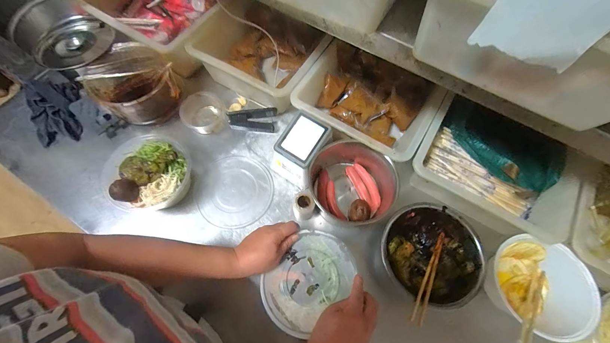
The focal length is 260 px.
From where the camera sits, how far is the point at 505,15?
0.226 metres

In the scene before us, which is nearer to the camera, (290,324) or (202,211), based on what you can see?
(290,324)

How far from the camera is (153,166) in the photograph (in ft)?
1.674

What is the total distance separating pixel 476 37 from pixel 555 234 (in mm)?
409

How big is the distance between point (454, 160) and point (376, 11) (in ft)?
1.231

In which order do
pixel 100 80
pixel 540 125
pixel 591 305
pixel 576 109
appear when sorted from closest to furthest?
pixel 576 109
pixel 540 125
pixel 591 305
pixel 100 80

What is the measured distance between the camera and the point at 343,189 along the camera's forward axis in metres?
0.599

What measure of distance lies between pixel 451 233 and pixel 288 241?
1.101ft

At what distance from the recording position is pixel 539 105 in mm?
305

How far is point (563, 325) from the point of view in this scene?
436mm

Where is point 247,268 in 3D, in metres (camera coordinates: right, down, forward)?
(-0.089, 0.151, 0.406)

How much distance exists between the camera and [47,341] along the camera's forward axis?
0.644 ft

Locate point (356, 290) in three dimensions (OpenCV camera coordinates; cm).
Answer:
(8.4, 19.5, 42.6)

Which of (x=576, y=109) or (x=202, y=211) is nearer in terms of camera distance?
(x=576, y=109)

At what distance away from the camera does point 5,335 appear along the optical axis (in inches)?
7.03

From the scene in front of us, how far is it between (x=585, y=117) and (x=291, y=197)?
463 mm

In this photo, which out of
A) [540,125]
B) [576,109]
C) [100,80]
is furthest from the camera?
[100,80]

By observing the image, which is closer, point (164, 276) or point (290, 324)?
point (164, 276)

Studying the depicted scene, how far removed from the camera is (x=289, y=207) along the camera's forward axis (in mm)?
574

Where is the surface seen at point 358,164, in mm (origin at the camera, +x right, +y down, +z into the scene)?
(125, -17, 611)

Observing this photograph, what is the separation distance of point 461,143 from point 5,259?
700 millimetres

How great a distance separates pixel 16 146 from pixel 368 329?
885 millimetres

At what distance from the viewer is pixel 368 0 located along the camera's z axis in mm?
320
